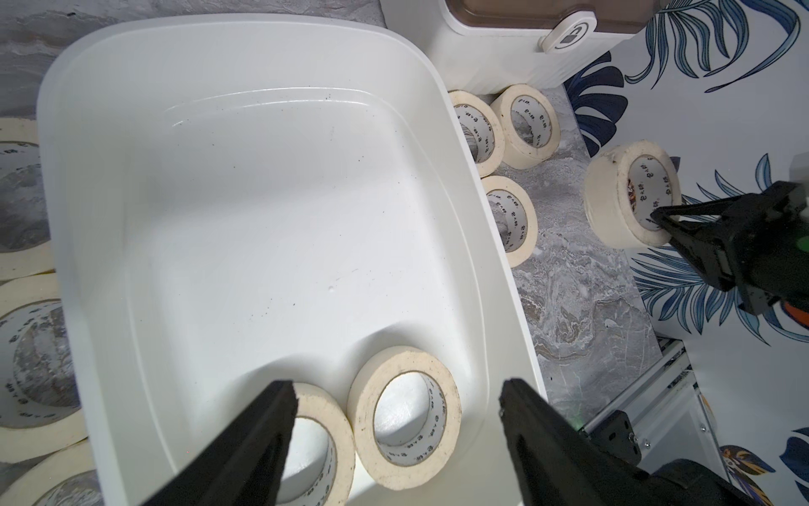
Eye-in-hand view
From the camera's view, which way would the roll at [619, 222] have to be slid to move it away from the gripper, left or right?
right
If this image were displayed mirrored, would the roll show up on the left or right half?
left
